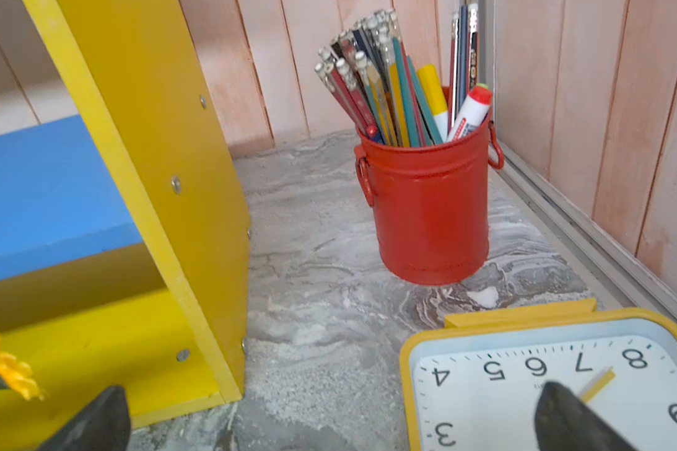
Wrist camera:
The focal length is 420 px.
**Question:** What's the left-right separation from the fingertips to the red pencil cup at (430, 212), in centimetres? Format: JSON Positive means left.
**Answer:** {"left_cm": -6.5}

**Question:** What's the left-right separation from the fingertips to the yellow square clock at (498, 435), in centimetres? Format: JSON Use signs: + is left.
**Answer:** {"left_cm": -8.0}

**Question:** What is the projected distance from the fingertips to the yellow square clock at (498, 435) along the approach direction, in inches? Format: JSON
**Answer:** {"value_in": 2.6}

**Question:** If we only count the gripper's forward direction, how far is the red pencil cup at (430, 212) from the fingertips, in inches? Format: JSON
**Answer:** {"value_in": 7.4}

